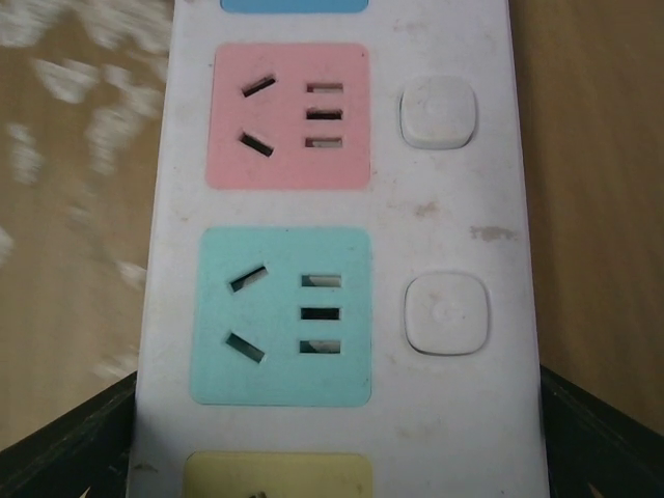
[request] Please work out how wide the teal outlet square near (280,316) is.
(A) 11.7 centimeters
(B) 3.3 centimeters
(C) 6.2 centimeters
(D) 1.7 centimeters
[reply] (B)
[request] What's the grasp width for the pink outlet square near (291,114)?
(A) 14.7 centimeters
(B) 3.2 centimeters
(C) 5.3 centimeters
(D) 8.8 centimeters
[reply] (B)
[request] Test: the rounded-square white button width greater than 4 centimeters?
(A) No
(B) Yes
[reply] (A)
